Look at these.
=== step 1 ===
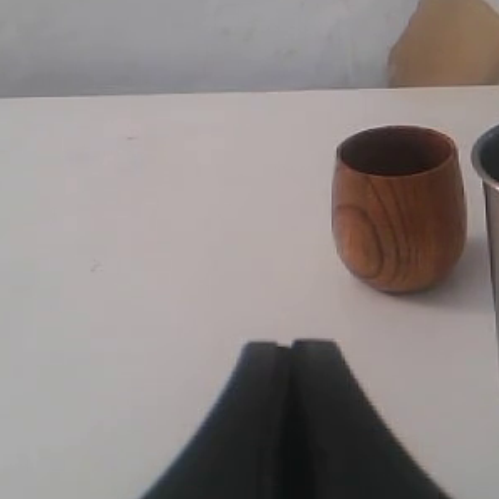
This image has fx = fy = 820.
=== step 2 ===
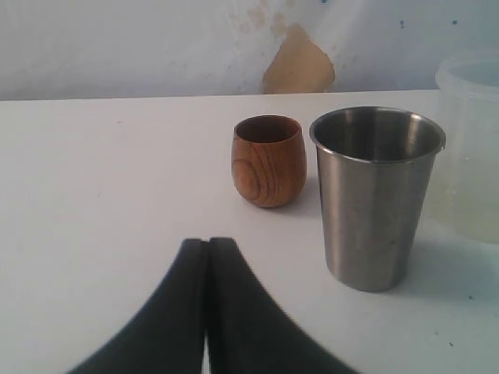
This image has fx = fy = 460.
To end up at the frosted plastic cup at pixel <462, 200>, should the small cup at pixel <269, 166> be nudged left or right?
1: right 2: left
1: right
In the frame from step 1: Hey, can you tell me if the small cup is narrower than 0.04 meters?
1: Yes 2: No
2: No
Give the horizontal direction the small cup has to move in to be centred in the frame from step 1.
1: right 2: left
2: left
